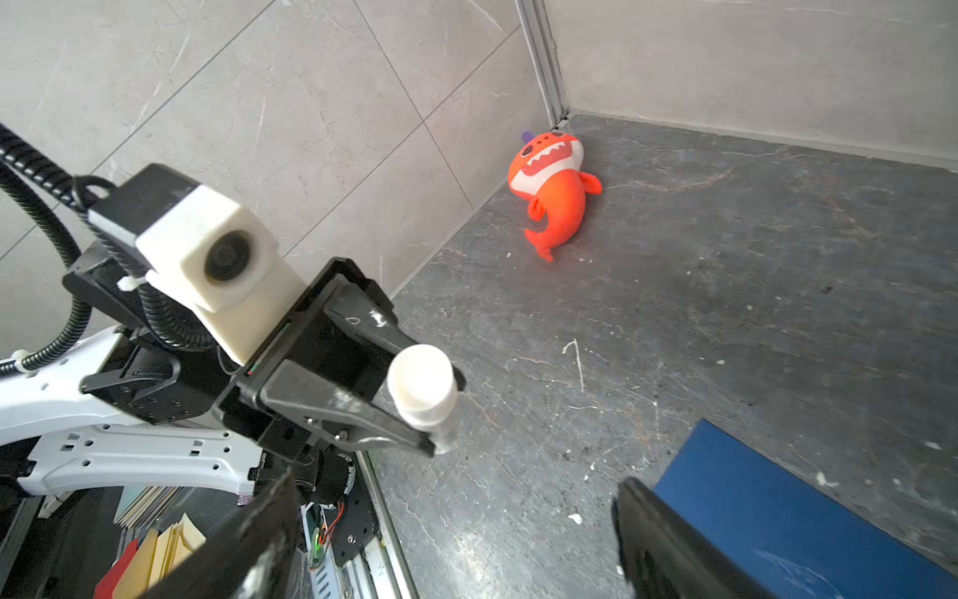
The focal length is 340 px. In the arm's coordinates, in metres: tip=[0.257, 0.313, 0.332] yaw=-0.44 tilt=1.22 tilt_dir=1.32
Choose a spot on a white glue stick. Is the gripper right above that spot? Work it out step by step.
White glue stick: at (420, 383)
Spot straight below the gripper: (611, 568)
Error right in the picture ≈ -0.013 m
Error up in the picture ≈ 0.033 m
Picture right, in the arm's axes = (cos(yaw), sin(yaw)) = (cos(-0.44), sin(-0.44)) = (0.905, -0.426)
Picture up, in the arm's axes = (-sin(yaw), cos(yaw)) = (0.426, 0.905)
Move = error right × picture right + error up × picture up = -0.013 × (0.905, -0.426) + 0.033 × (0.426, 0.905) = (0.002, 0.035) m
New position = tip + move = (0.257, 0.313) + (0.002, 0.035) = (0.259, 0.348) m
Length of the move = √(0.002² + 0.035²) = 0.035 m
Lined up (within 0.02 m)? 0.035 ≥ 0.02, so no
